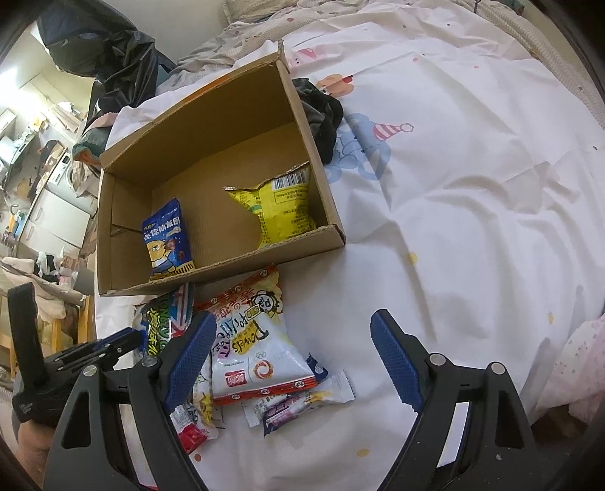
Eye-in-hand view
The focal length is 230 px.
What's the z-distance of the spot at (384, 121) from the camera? Approximately 24.7 centimetres.
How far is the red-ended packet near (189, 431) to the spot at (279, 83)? 37.4 centimetres or so.
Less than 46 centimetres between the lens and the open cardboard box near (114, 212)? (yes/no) Yes
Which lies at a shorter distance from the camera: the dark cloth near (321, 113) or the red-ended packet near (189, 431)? Going with the red-ended packet.
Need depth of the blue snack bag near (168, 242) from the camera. 26.2 centimetres or so.
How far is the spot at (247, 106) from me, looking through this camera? Roughly 22.5 centimetres from the viewpoint.
